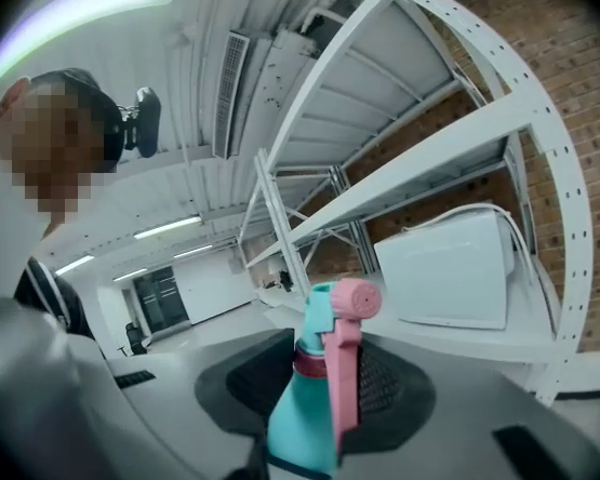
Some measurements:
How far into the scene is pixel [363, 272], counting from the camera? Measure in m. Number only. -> 1.217
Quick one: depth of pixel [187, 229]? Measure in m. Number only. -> 3.846
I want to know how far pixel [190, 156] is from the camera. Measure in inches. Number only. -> 63.2
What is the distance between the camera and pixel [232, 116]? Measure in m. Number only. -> 1.221
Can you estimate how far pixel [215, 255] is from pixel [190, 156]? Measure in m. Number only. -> 5.171
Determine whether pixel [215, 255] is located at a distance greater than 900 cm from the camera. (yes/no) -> No.
